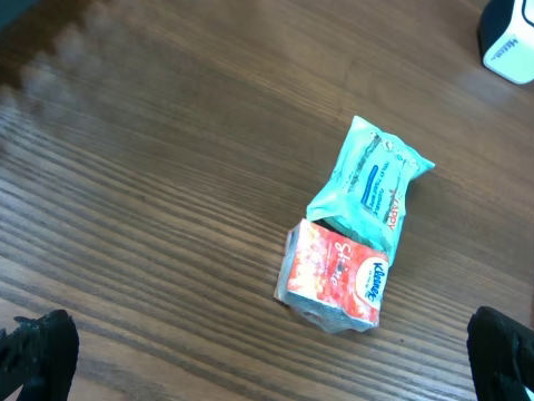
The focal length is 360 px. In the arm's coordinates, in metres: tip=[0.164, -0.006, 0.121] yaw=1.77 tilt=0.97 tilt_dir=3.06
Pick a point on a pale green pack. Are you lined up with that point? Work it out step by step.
Pale green pack: pixel (358, 202)
Where the gripper would land if lowered straight down: (188, 356)
Error right in the image ~ 0.111 m
Error up in the image ~ 0.112 m
Image right, in the arm's axes = (cos(yaw), sin(yaw)) = (cos(1.77), sin(1.77)) = (-0.198, 0.980)
Image up, in the arm's axes = (-sin(yaw), cos(yaw)) = (-0.980, -0.198)
Move = error right * image right + error up * image up = 0.111 * (-0.198, 0.980) + 0.112 * (-0.980, -0.198) = (-0.132, 0.087) m
Goal = tip + move = (0.164, -0.006) + (-0.132, 0.087) = (0.032, 0.081) m
Length of the move = sqrt((-0.132)**2 + 0.087**2) = 0.158 m
Lined up (within 0.02 m)? 0.158 >= 0.02, so no
